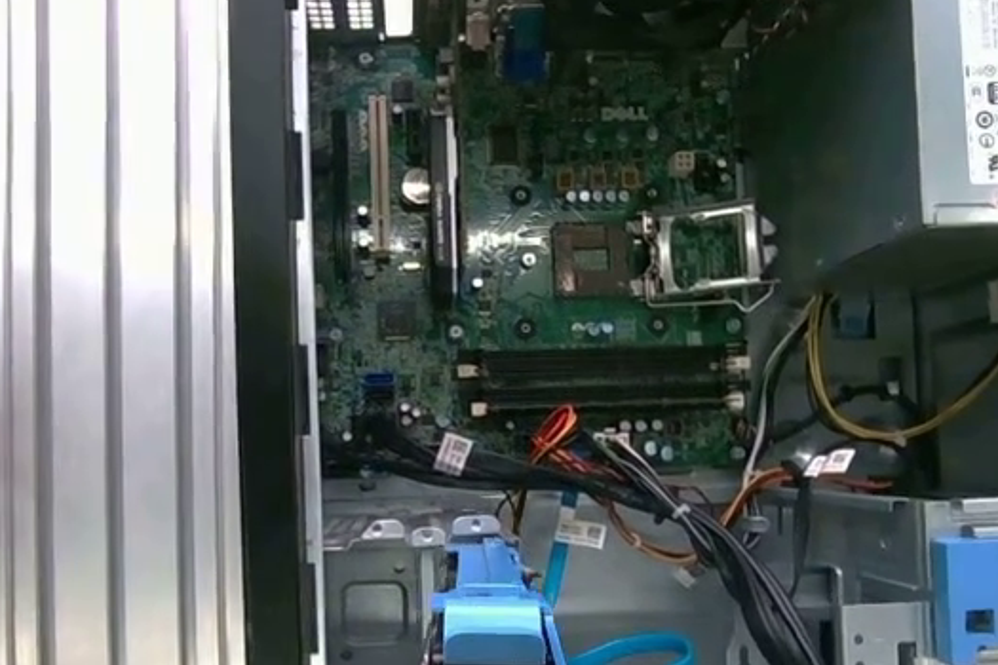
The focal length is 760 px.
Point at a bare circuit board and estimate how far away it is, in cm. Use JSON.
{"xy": [542, 322], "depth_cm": 42.2}
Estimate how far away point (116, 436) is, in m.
0.430
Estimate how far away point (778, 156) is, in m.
0.395
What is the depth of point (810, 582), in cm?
36.3
